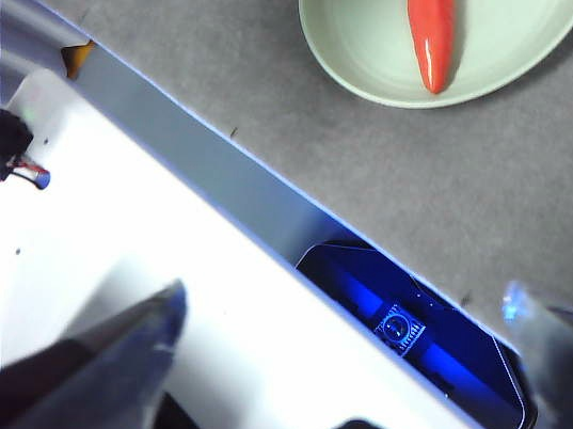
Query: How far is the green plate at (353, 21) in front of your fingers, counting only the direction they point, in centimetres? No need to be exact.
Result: 27 centimetres
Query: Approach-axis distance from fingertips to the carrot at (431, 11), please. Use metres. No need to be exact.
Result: 0.22 metres
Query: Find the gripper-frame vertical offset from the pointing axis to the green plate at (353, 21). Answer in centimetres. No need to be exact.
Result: up 7 centimetres
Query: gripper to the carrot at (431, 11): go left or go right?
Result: right
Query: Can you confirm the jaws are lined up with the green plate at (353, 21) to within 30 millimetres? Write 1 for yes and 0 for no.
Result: 0
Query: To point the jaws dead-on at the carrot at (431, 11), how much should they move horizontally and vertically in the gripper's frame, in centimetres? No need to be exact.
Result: right 5 centimetres / up 7 centimetres
